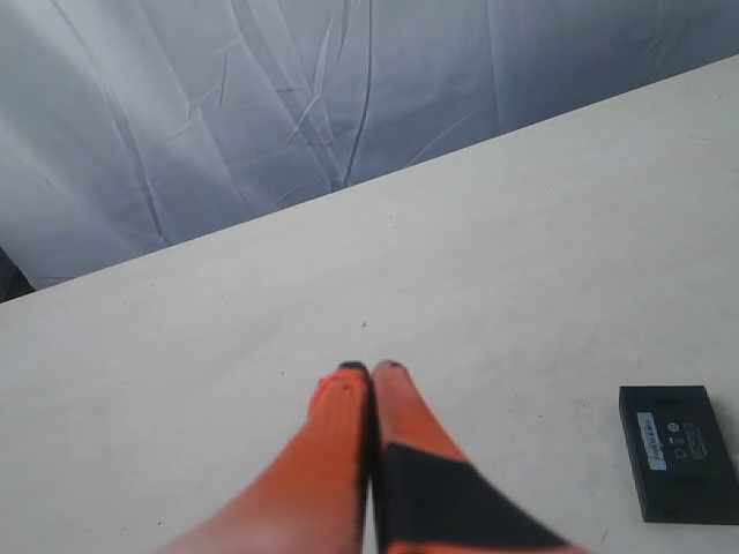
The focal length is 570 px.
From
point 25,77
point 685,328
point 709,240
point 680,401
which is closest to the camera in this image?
point 680,401

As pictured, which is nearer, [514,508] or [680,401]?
[514,508]

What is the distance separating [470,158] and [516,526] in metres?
0.670

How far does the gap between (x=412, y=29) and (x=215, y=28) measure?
0.838ft

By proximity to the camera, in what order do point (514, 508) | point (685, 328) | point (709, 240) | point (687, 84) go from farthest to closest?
point (687, 84) > point (709, 240) > point (685, 328) > point (514, 508)

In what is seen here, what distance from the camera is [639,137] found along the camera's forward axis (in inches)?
26.27

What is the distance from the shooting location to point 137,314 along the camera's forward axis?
0.609 meters

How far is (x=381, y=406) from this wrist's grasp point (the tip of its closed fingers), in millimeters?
23

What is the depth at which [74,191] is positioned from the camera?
29.49 inches

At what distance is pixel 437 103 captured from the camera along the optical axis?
83.6 cm

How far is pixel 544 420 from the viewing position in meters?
0.417

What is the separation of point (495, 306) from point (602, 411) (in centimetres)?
13.0

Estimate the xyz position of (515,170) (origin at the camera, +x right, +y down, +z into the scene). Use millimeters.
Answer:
(174, -96, 669)

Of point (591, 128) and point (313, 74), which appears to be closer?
point (591, 128)

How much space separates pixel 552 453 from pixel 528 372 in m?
0.070

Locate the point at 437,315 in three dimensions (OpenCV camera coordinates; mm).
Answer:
(64, 59, 518)

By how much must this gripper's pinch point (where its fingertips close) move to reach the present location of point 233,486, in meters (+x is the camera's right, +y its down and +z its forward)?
(-0.101, 0.144, 0.309)

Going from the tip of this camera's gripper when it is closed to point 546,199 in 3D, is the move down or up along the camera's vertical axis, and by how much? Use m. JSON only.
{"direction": "up", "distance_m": 0.089}

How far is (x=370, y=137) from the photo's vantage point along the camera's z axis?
844 mm

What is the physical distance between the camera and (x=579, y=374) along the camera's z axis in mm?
440

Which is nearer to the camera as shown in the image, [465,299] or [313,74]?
[465,299]

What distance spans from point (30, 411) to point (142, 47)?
0.425 meters

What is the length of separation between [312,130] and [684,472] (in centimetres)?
62.1

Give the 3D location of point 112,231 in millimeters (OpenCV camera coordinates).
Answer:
(-353, -28, 793)

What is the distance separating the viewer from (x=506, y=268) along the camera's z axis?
1.793 ft

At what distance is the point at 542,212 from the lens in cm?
59.9

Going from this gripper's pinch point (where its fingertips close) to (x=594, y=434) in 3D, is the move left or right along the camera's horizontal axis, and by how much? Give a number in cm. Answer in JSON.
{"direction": "right", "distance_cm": 15.7}
